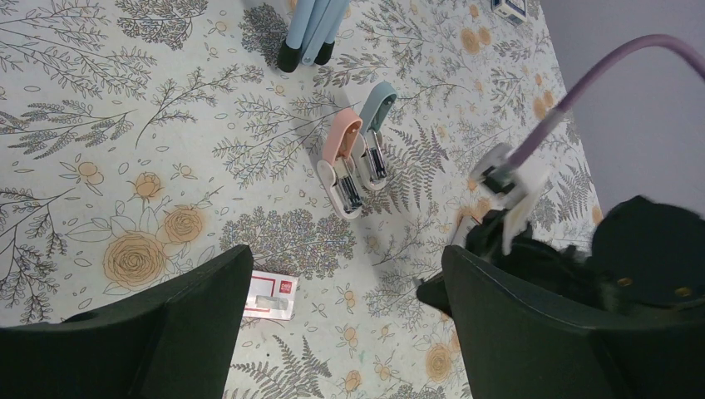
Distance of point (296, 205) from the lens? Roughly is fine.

Around 33 cm

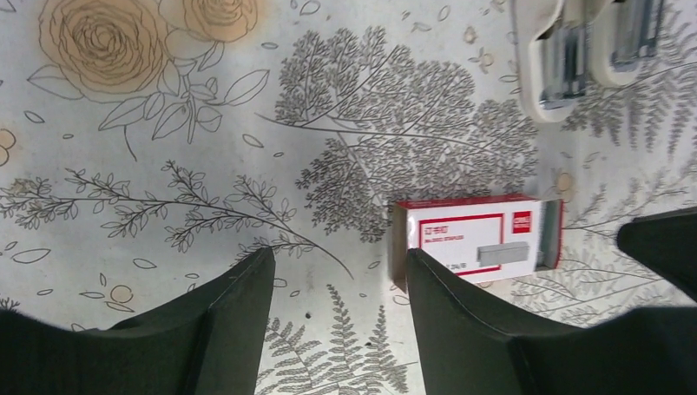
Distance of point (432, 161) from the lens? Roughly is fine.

Around 17 cm

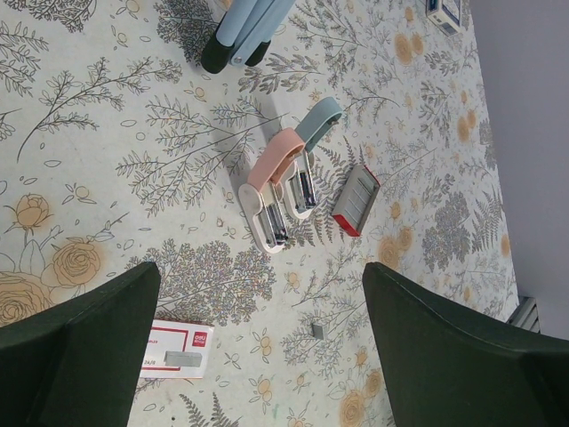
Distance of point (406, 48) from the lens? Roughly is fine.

Around 50 cm

